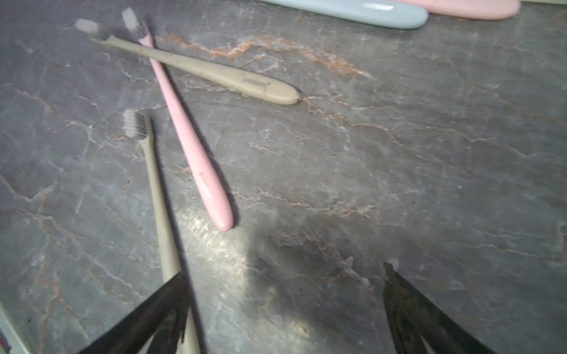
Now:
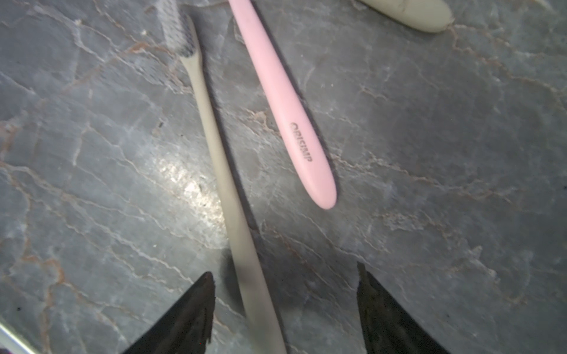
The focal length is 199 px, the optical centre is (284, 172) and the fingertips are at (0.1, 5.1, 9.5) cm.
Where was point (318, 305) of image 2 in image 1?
[227, 313]
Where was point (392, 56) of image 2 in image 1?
[269, 122]
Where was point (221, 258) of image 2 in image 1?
[159, 275]
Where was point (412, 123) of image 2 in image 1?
[286, 164]
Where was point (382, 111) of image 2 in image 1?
[265, 158]
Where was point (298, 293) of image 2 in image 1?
[212, 303]
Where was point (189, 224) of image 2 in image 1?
[140, 250]
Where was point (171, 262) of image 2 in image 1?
[127, 280]
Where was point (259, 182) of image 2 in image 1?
[185, 215]
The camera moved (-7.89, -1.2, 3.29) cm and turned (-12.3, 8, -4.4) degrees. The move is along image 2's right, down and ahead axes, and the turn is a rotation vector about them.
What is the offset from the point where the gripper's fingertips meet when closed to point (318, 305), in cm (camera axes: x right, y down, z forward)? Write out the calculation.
Same point in image 1: (227, 313)
Lens distortion: small
With the camera's turn undone = (227, 313) rotated by (12.3, -8, 4.4) degrees = (195, 257)
Shift in x = 195 − 318 = -123 px
Pixels from centre = 195 − 284 = -89 px
Depth = (focal length × move right − pixels from centre × move ahead) ÷ shift = (199 × (-7.89) − (-89) × 3.29) ÷ (-123) = (-1570.11 − (-292.81)) ÷ (-123) = -1277.3 ÷ (-123) = 10.4 cm
Right of the camera ≈ 1.8 cm
Down from the camera ≈ 6.5 cm
From the fingertips = (right, down, depth) − fingertips = (1.8, 6.5, 10.4) − (0.1, 5.1, 9.5) = (1.7, 1.4, 0.9) cm
Would the fingertips close on that exact spot? maybe
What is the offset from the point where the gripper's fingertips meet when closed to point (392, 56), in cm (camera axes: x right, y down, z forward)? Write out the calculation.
Same point in image 1: (269, 122)
Lens distortion: small
With the camera's turn undone = (269, 122) rotated by (12.3, -8, 4.4) degrees = (244, 69)
Shift in x = 244 − 392 = -148 px
Pixels from centre = 244 − 284 = -40 px
Depth = (focal length × move right − pixels from centre × move ahead) ÷ shift = (199 × (-7.89) − (-40) × 3.29) ÷ (-148) = (-1570.11 − (-131.6)) ÷ (-148) = -1438.51 ÷ (-148) = 9.7 cm
Right of the camera ≈ 5.3 cm
Down from the camera ≈ -5.3 cm
From the fingertips = (right, down, depth) − fingertips = (5.3, -5.3, 9.7) − (0.1, 5.1, 9.5) = (5.2, -10.4, 0.2) cm
Would the fingertips close on that exact spot? no
